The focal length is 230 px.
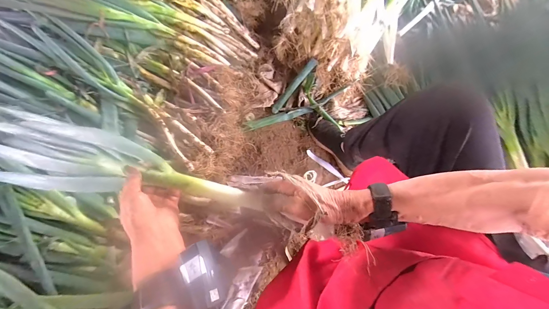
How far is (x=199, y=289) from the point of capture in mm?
251

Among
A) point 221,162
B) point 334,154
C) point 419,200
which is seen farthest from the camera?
point 334,154

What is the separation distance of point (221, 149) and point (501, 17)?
141.6cm

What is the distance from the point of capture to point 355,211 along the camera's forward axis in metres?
0.319

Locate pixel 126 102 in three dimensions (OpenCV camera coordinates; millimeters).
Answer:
(-460, -161, 720)

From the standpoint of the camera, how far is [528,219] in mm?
262

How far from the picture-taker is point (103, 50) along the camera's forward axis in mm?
794

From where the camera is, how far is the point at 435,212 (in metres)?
0.300

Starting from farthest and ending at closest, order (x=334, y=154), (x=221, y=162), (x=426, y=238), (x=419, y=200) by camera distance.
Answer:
1. (x=334, y=154)
2. (x=221, y=162)
3. (x=426, y=238)
4. (x=419, y=200)

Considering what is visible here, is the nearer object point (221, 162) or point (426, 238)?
point (426, 238)

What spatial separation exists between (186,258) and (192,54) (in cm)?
78.0

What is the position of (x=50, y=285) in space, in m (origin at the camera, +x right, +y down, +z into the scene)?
(-0.514, 0.301, 0.533)

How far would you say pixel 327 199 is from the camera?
0.324 m

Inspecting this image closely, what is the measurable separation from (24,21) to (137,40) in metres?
0.345

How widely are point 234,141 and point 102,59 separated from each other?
499 millimetres

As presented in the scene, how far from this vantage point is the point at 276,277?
703 millimetres

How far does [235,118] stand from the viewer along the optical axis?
2.815ft

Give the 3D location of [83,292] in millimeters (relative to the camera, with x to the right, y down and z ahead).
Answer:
(-453, 329, 551)

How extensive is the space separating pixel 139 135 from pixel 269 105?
455mm

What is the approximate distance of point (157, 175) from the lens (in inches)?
14.21

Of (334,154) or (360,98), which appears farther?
(360,98)

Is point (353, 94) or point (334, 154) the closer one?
point (334, 154)

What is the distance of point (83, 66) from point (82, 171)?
512 mm
